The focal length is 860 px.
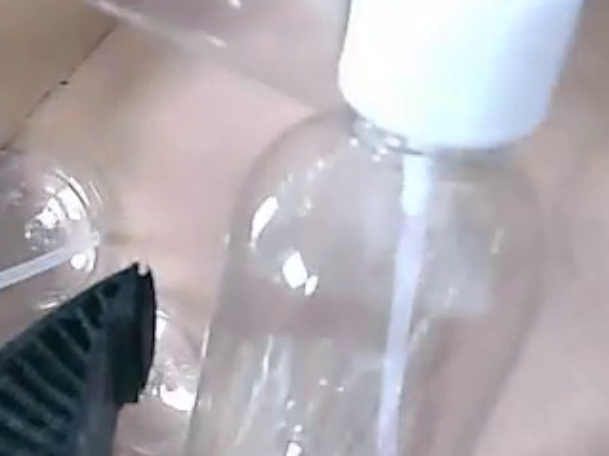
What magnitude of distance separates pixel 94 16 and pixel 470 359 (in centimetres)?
9.7

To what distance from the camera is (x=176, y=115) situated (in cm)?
17.0

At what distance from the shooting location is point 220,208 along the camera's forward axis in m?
0.17

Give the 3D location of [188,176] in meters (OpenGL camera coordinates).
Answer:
(-0.023, 0.010, -0.171)

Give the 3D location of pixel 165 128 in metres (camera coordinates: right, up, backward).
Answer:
(-0.028, 0.020, -0.172)

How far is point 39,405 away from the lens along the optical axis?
10.0cm

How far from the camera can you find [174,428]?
0.610ft

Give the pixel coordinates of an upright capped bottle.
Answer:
[363, 323]

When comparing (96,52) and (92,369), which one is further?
(96,52)

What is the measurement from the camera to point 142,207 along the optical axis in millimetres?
179

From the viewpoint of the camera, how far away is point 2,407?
0.10 metres

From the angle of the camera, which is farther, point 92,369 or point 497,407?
point 497,407

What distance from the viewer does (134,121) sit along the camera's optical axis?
0.17m

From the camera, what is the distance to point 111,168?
0.592 ft
